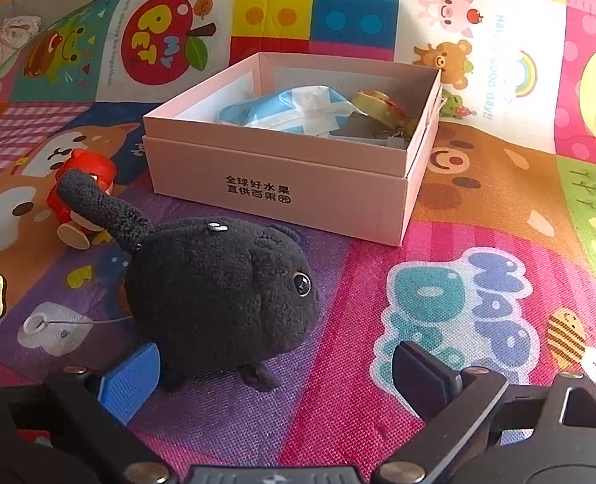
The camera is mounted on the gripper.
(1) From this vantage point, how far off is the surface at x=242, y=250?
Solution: 0.177 metres.
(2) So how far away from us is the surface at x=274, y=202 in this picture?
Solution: 0.296 metres.
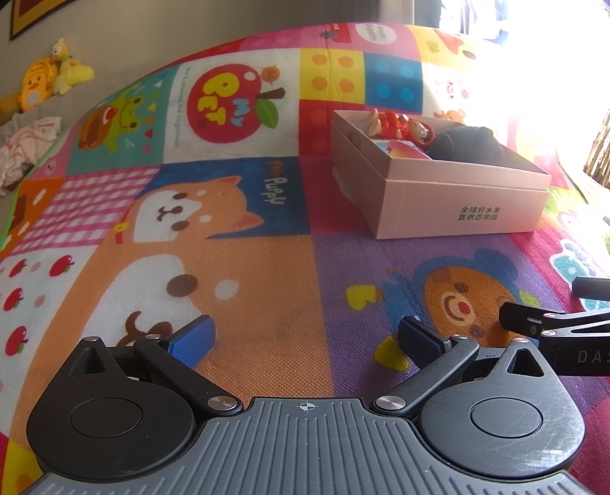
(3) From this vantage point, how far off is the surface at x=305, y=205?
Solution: 0.267 metres.
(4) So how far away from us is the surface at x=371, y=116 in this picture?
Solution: 0.320 metres.
